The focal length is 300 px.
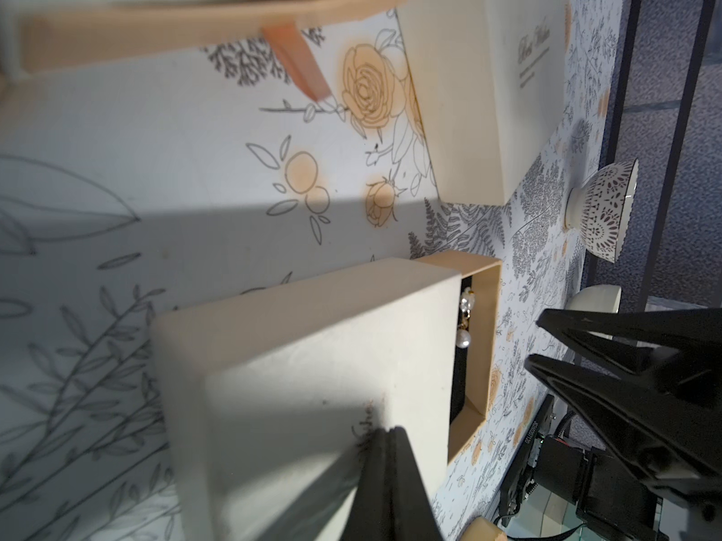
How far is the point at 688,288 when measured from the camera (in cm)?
47.9

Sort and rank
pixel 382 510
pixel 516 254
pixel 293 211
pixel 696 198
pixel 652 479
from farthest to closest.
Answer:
pixel 696 198
pixel 516 254
pixel 652 479
pixel 293 211
pixel 382 510

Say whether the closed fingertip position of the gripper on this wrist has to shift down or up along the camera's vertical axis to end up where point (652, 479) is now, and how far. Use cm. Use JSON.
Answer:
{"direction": "down", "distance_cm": 3.6}

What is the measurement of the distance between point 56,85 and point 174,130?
0.019 meters

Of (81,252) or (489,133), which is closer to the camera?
(81,252)

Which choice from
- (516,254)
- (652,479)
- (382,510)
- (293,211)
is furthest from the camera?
(516,254)

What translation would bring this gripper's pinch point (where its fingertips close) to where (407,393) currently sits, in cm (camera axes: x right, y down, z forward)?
(0.8, -1.2, 0.5)

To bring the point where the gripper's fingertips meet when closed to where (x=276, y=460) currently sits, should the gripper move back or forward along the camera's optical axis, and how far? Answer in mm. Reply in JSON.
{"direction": "back", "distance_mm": 27}

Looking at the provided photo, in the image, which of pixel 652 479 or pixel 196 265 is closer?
pixel 196 265

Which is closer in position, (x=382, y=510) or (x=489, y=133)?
(x=382, y=510)

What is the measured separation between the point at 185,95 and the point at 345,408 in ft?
0.269

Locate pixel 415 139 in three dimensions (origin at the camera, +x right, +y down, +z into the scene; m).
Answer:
(0.025, -0.056, 0.137)

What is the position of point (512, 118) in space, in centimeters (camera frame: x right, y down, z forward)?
(6.5, -6.0, 12.4)

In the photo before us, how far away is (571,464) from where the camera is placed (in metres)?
0.381

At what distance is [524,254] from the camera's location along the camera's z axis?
0.275m

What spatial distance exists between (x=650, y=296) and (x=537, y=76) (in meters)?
0.608

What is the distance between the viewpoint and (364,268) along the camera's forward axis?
4.75 inches

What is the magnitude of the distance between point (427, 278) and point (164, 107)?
0.085 metres

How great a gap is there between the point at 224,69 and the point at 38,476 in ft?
0.313

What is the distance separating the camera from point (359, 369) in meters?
0.082

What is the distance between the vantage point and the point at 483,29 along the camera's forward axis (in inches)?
3.93

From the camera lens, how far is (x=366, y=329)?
8.1cm

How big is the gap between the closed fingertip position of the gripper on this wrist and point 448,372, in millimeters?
37

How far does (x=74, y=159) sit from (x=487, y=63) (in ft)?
0.395

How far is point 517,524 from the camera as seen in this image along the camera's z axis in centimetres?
39.6

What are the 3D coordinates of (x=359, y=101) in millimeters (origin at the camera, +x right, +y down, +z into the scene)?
(0, -58, 111)

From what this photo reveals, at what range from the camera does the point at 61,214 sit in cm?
6.5
